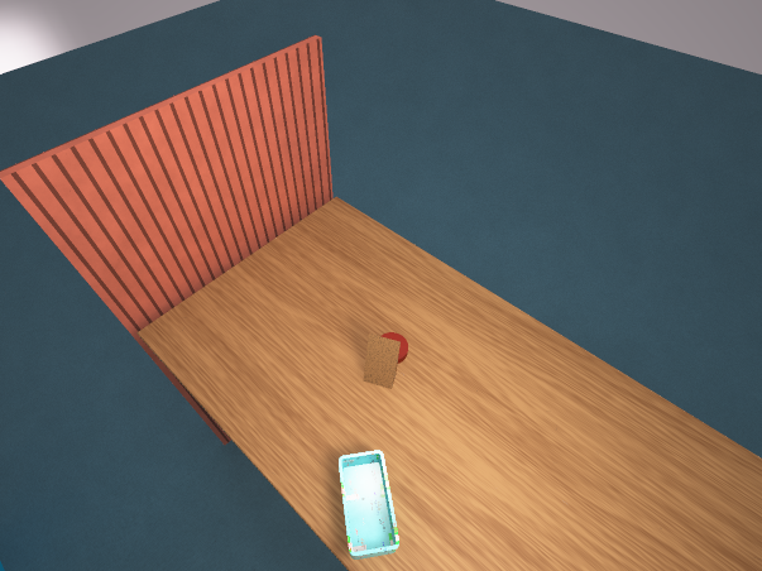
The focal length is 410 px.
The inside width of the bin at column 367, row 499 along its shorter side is 3 inches.
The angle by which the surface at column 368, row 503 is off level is 0°.
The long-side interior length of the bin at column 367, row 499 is 6 inches.
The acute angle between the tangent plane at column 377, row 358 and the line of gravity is 15°.
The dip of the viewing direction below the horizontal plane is 51°.
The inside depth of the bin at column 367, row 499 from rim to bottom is 2 inches.
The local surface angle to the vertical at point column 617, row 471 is 90°.
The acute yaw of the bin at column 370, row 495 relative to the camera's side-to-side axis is 79°.
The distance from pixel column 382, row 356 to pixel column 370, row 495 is 10 inches.
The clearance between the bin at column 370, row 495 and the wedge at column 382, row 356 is 6 inches.
